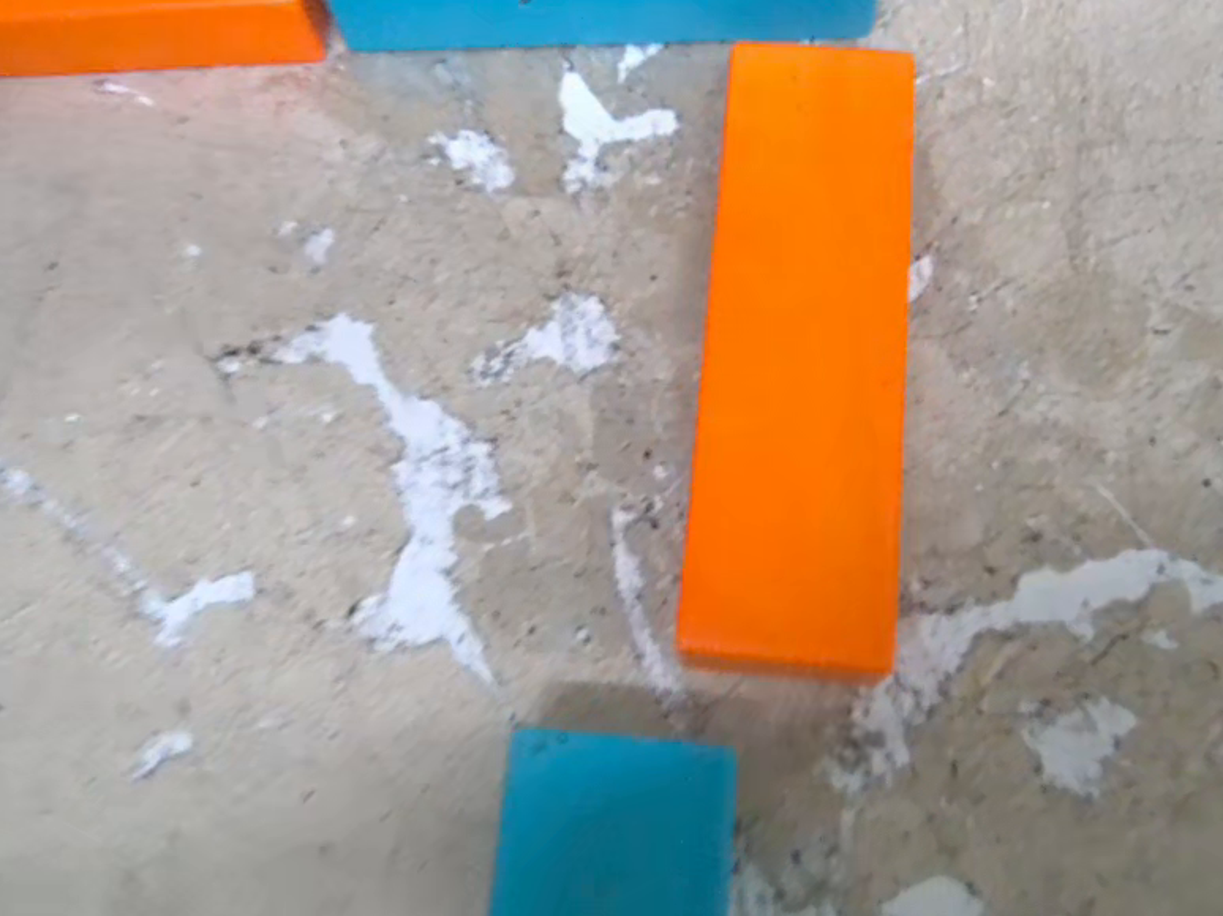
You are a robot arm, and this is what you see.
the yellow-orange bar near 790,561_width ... 2.8 cm
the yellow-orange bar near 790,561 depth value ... 14.2 cm
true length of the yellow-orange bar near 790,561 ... 8.9 cm
